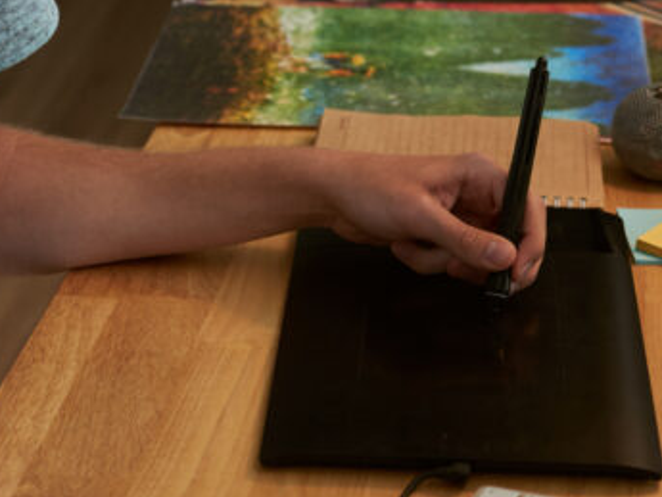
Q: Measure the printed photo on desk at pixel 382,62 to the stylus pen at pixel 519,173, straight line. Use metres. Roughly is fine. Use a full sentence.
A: The printed photo on desk at pixel 382,62 and the stylus pen at pixel 519,173 are 0.4m apart.
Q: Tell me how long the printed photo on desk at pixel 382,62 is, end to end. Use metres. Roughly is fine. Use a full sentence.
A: End to end, the printed photo on desk at pixel 382,62 spans about 0.4m.
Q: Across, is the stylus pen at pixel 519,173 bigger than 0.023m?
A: No
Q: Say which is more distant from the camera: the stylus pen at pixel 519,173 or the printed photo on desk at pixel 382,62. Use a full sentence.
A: Comparing the stylus pen at pixel 519,173 with the printed photo on desk at pixel 382,62, the object at greater depth is the printed photo on desk.
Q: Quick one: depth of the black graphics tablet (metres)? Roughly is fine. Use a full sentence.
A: Looking through the camera, the black graphics tablet is about 1.2m away.
